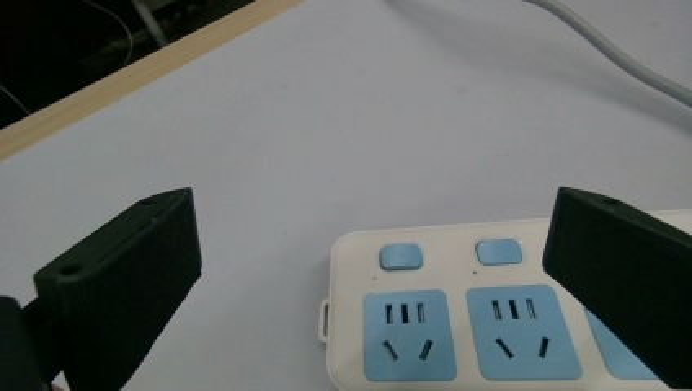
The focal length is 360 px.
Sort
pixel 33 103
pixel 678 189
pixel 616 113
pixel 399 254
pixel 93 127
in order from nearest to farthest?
pixel 399 254 < pixel 678 189 < pixel 616 113 < pixel 93 127 < pixel 33 103

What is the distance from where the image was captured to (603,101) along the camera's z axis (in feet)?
0.75

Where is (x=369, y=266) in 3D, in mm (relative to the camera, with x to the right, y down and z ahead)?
(11, 32, 161)

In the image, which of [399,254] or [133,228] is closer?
[133,228]

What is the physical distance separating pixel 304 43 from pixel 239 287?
238 mm

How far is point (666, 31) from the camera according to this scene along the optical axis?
25.6cm

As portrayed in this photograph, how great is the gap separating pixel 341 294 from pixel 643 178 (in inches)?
6.96

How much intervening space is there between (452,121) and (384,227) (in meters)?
0.09

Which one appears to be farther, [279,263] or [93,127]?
[93,127]

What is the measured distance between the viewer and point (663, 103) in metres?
0.22

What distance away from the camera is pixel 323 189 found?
0.23 meters

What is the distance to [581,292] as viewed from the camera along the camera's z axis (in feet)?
0.28

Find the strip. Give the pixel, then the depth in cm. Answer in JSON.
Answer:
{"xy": [456, 325], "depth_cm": 14.0}

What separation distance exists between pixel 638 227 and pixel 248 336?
0.17 metres

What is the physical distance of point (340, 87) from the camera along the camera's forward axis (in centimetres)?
28.5

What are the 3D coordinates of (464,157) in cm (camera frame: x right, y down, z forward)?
(7.4, -2.4, 22.3)

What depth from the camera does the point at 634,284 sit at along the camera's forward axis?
72 mm

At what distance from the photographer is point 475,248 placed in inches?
6.18
